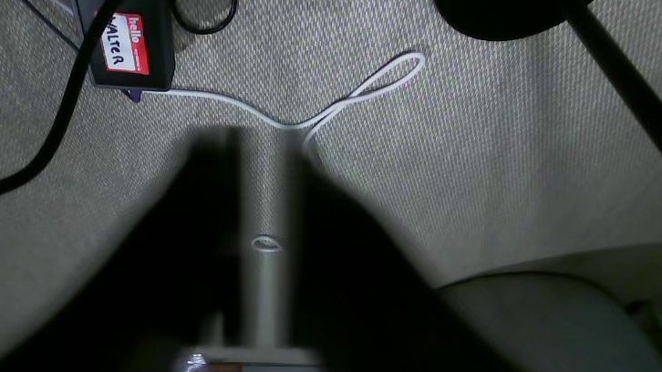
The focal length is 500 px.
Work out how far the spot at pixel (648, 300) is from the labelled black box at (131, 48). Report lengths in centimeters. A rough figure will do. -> 127 centimeters
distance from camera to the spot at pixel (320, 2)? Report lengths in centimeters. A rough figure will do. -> The camera is 62 centimeters from the spot at pixel (320, 2).
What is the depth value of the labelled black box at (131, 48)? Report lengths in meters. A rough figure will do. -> 0.53 meters or so.
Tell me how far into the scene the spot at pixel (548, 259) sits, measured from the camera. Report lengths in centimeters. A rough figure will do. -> It's about 110 centimeters away.
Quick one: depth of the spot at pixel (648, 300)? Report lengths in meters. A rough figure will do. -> 1.27 meters or so.
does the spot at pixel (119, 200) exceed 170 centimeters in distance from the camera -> no
